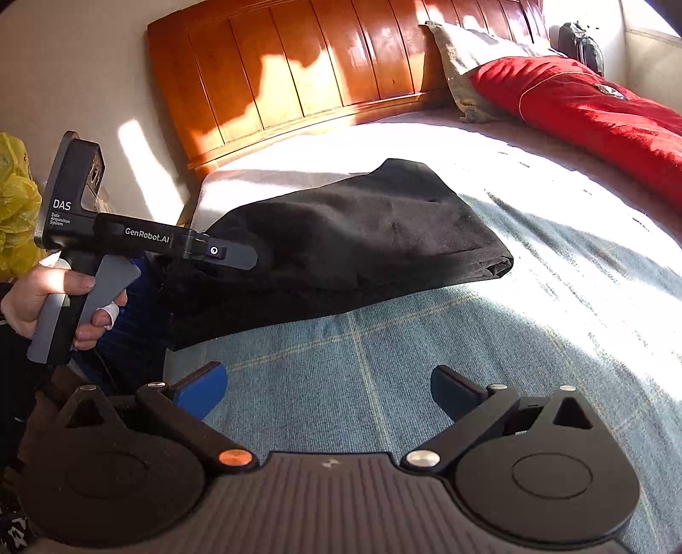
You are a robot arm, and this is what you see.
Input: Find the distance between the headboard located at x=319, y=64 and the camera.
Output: 29.8 inches
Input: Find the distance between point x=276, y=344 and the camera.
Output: 10.4 inches
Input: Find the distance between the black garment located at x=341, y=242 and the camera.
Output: 12.2 inches
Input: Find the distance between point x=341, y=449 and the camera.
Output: 7.2 inches
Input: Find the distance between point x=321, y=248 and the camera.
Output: 11.8 inches
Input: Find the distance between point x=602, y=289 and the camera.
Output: 8.7 inches
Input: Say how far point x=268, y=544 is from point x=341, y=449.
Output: 6.2 inches
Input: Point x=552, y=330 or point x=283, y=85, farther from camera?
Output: point x=283, y=85
